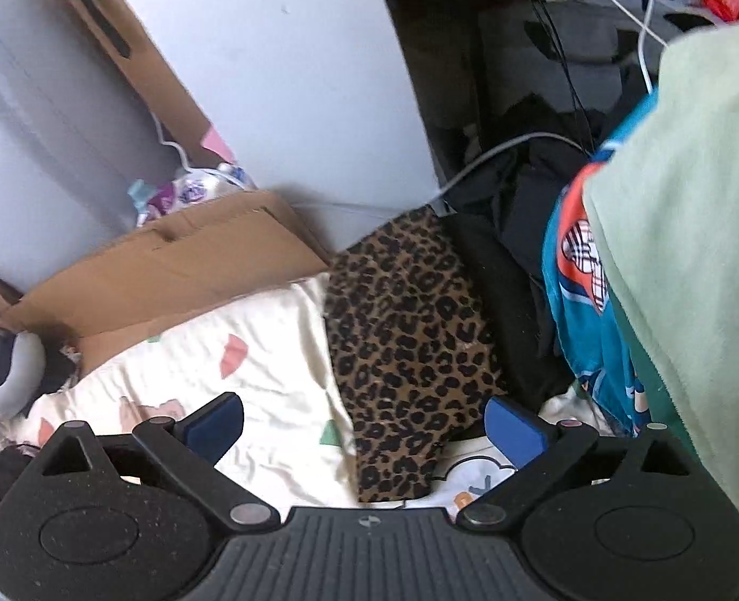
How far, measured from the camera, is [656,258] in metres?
0.179

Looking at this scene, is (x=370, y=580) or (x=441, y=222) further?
(x=441, y=222)

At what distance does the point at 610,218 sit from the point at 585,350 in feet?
0.678

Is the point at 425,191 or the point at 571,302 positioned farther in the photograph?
the point at 425,191

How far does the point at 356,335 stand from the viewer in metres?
0.491

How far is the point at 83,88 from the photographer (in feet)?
1.730

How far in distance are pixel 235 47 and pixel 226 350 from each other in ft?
1.560

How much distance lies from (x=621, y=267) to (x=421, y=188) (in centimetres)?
38.1

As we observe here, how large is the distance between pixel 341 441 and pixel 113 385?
0.538m

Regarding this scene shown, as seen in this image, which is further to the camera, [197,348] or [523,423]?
[197,348]

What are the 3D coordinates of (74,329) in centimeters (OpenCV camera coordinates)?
(-74.4, 6.9, 79.7)

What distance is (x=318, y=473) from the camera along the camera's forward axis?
485 mm

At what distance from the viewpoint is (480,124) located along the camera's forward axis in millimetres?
606

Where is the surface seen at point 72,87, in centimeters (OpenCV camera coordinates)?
(-55.1, -39.6, 49.7)

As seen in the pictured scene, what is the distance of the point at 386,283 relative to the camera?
1.695 ft

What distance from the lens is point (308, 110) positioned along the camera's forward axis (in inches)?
16.67

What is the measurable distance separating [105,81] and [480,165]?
29.49 inches

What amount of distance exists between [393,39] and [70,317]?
2.948 ft

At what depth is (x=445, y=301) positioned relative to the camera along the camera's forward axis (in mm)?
486

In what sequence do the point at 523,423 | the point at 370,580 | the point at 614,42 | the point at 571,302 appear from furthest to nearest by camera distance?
the point at 614,42, the point at 571,302, the point at 523,423, the point at 370,580

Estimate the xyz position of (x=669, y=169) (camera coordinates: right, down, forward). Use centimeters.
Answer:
(16.5, -7.3, 16.4)

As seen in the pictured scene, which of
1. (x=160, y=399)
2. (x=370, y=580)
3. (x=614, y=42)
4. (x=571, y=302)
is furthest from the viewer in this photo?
(x=160, y=399)

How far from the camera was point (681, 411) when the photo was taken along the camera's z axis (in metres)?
0.163
